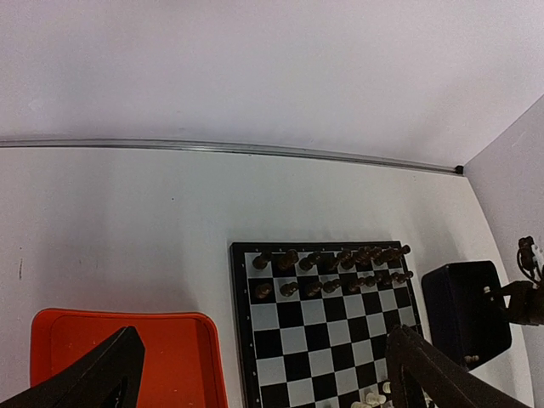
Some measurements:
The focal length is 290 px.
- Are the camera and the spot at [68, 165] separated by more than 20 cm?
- Yes
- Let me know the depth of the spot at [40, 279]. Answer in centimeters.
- 26.1 cm
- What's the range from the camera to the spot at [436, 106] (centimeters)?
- 46.8 cm
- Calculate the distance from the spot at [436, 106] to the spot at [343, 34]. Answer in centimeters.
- 27.2 cm
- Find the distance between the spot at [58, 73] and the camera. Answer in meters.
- 0.280 m
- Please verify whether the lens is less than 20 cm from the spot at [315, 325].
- No
